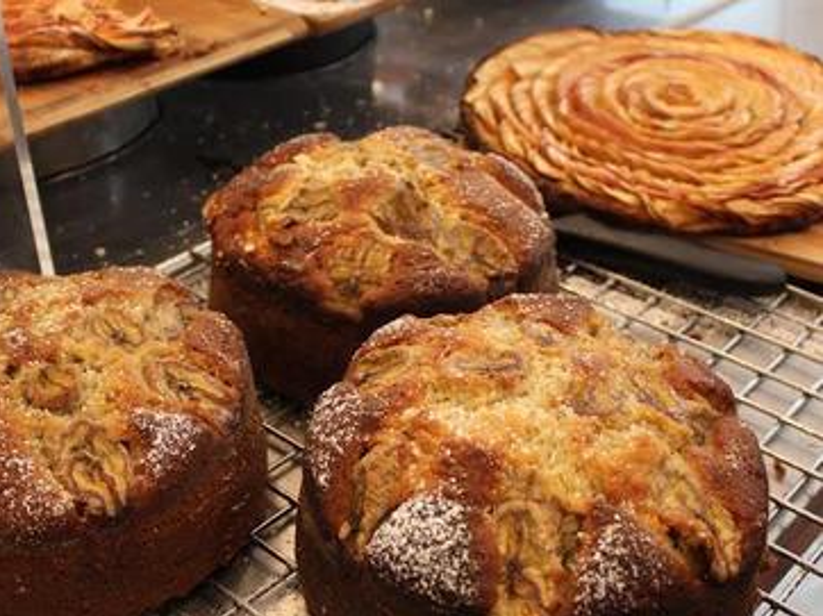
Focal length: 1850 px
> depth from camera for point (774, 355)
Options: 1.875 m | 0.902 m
0.902 m
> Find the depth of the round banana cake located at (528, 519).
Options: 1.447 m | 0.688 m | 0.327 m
0.688 m
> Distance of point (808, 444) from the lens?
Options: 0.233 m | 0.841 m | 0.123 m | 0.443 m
0.841 m
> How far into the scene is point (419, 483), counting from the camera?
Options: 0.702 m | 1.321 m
0.702 m
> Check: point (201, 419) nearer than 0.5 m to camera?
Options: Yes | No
No
